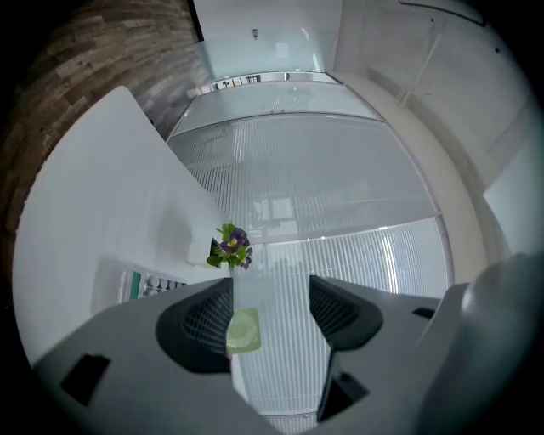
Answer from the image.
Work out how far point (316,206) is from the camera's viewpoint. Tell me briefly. Around 640 millimetres.
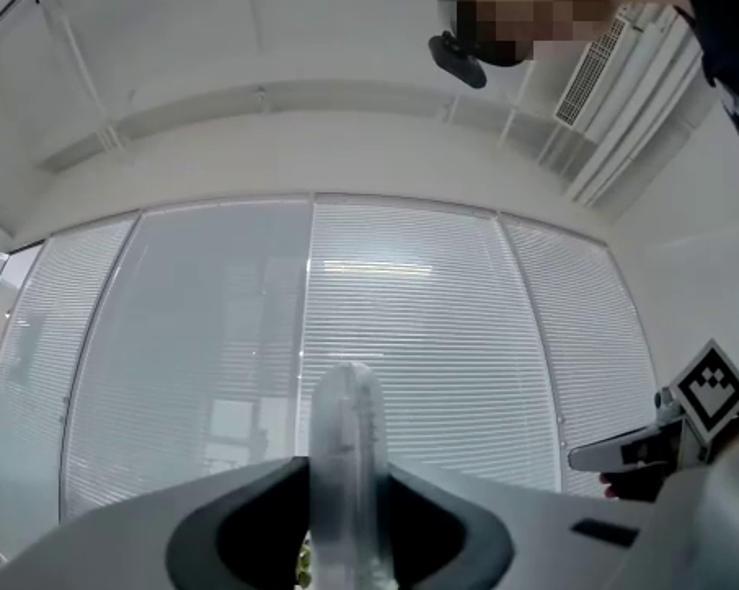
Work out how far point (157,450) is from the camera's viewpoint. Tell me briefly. Around 540 millimetres.
